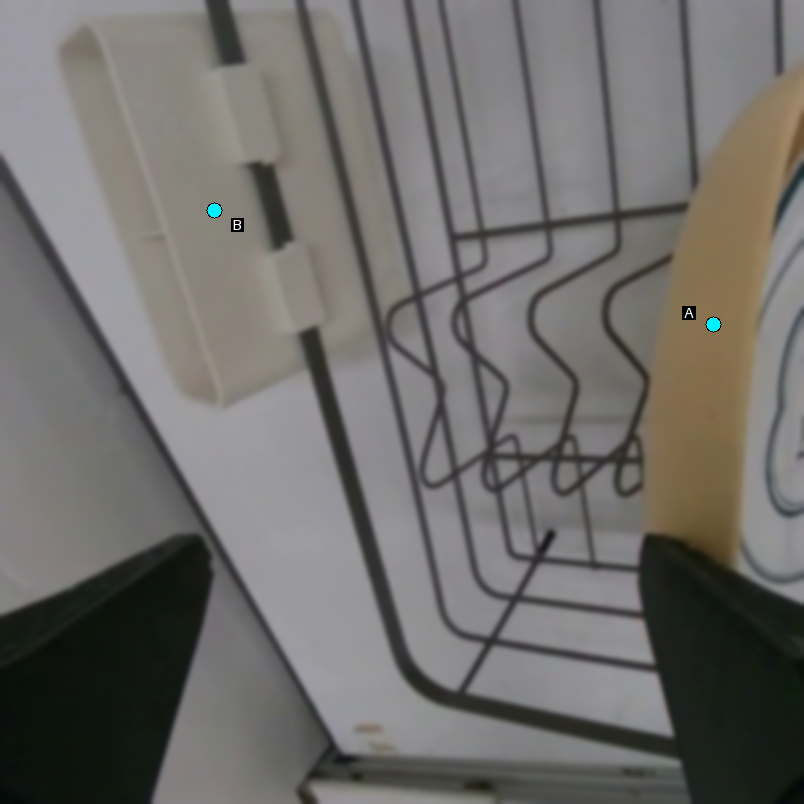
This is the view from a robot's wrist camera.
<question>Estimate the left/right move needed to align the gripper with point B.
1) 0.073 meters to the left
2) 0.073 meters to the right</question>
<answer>1) 0.073 meters to the left</answer>
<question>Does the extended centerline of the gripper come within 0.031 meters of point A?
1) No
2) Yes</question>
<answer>1) No</answer>
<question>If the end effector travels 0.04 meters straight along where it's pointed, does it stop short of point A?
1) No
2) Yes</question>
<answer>1) No</answer>
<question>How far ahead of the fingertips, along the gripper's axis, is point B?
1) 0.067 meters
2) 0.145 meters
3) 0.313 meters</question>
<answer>2) 0.145 meters</answer>
